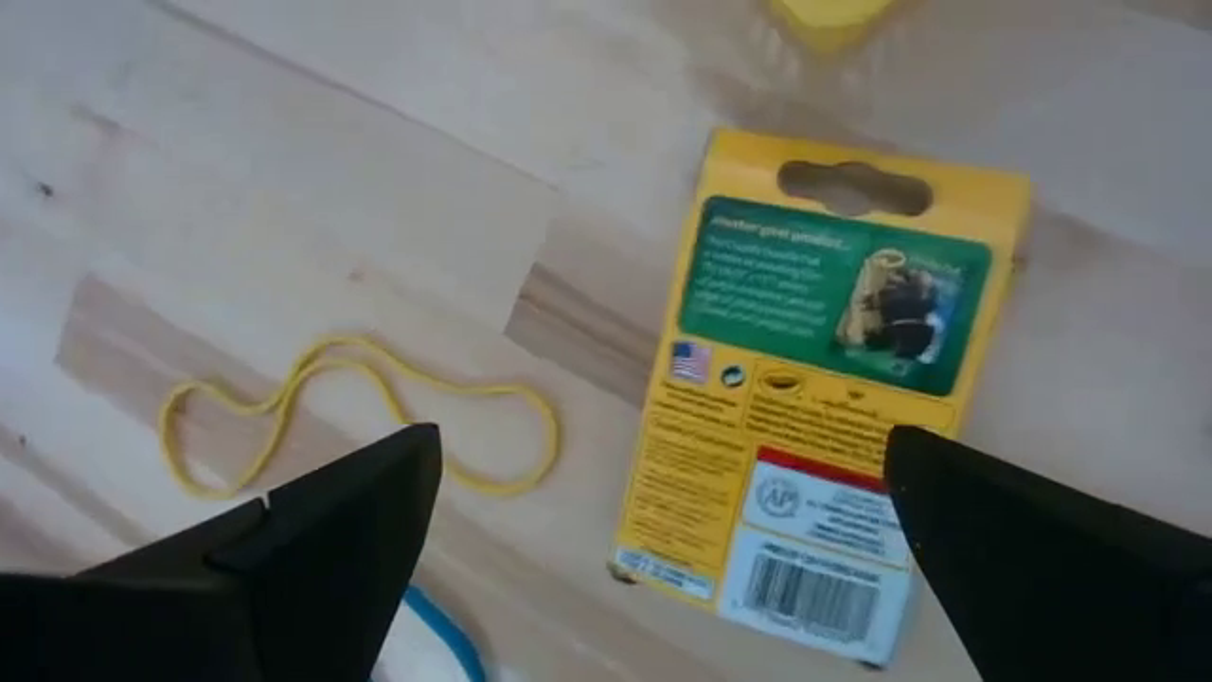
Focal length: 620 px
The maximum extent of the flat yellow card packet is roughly 5 inches.
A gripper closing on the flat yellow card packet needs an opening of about 3 inches.
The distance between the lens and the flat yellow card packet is 5 inches.
